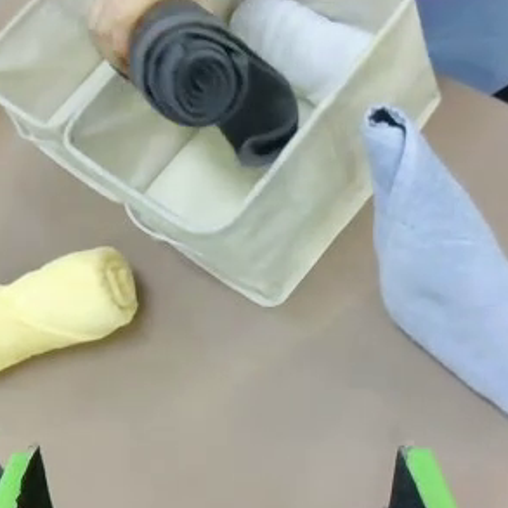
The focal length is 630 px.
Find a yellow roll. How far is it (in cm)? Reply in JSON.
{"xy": [77, 300], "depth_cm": 56.5}
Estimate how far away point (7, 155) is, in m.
0.800
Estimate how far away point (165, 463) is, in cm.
54.6
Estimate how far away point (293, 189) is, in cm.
47.4
